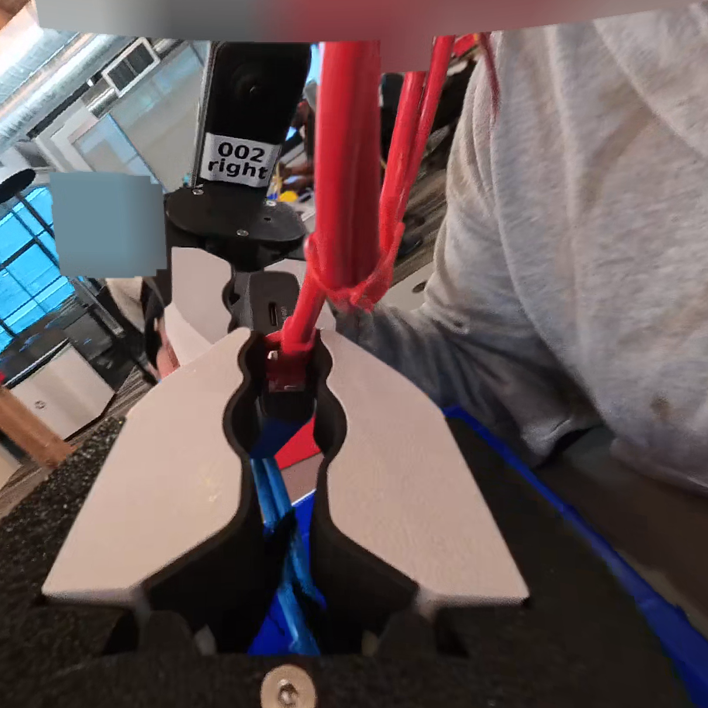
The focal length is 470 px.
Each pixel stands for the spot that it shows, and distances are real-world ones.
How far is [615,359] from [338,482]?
248mm

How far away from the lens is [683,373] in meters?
0.25

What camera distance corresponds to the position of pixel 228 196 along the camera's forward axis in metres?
0.25

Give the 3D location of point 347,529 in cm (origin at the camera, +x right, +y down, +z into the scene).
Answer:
(-0.2, 2.7, 7.1)

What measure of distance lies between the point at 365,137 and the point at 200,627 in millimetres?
89

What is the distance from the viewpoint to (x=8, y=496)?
3.87 metres

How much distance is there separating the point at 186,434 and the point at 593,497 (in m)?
0.34

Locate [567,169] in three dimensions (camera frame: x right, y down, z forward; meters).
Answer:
(0.108, -0.096, 0.273)

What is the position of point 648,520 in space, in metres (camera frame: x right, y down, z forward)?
(0.179, 0.105, 0.325)

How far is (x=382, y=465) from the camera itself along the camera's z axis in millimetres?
85

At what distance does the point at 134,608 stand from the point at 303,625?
74 mm

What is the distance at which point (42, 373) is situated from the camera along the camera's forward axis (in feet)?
13.27

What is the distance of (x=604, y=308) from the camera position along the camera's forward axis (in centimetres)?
27.8

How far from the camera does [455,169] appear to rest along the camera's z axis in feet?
1.14

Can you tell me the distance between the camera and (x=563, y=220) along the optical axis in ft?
0.94

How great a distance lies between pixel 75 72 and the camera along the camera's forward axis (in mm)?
4458
